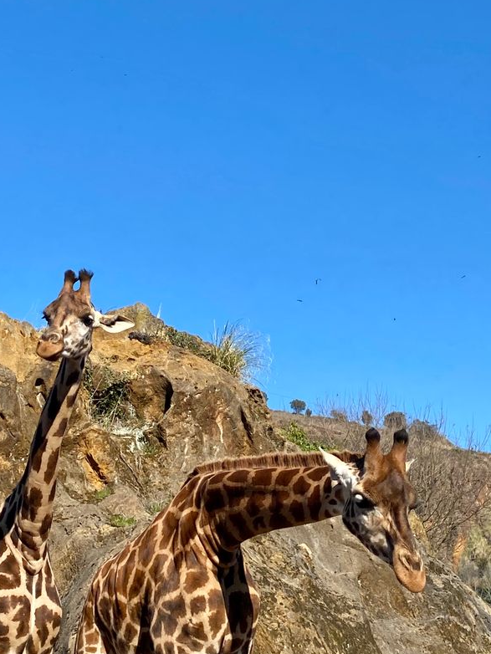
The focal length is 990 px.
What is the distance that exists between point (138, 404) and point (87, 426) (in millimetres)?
1066

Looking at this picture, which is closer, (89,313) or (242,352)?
(89,313)

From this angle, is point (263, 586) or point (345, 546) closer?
point (263, 586)

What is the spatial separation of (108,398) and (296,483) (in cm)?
997

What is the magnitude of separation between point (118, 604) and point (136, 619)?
0.29m

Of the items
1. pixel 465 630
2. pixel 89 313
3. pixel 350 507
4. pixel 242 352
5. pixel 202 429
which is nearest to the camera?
pixel 350 507

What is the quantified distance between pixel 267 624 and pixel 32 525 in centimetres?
351

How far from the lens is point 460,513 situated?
29.1 m

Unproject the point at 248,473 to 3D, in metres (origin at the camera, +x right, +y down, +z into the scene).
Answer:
(0.02, 0.96, 6.47)

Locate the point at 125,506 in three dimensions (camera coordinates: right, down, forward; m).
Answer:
(-1.56, 2.32, 12.78)

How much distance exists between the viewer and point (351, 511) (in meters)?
5.74

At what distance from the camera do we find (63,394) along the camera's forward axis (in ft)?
24.0

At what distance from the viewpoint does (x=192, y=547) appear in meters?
6.52

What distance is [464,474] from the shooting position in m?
30.8

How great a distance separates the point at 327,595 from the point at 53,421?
496 cm

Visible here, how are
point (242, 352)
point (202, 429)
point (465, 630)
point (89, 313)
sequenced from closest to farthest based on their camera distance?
1. point (89, 313)
2. point (465, 630)
3. point (202, 429)
4. point (242, 352)

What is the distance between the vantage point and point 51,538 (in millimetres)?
12194

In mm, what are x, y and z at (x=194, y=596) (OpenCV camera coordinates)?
(-325, 1718, 6272)

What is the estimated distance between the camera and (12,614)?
7.13 metres

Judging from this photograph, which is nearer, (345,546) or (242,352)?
(345,546)

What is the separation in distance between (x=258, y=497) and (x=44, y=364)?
415 inches

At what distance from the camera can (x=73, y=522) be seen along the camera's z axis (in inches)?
488

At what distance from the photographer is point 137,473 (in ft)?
48.5
